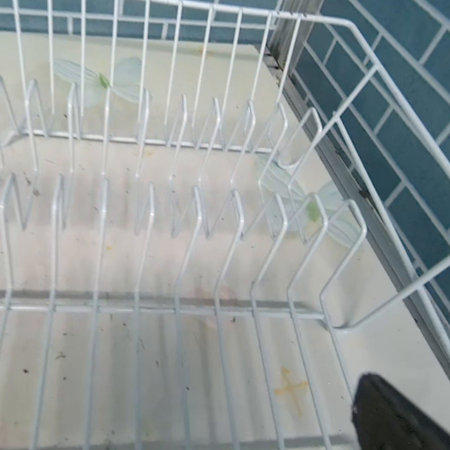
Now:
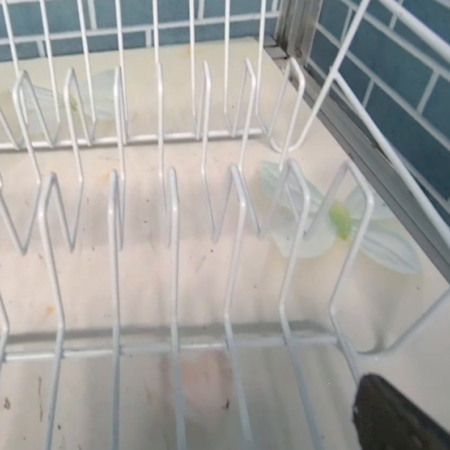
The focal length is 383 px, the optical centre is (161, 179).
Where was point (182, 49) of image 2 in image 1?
[194, 45]
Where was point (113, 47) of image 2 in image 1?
[133, 33]
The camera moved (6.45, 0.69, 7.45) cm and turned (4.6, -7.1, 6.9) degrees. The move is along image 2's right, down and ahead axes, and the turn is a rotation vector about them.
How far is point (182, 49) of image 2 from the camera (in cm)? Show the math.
Match in image 1: (194, 45)
Lens distortion: small, but non-square pixels can throw off triangulation
Depth ≈ 42.1 cm
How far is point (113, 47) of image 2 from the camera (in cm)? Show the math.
Match in image 1: (133, 33)
Lens distortion: small, but non-square pixels can throw off triangulation
Depth ≈ 45.6 cm
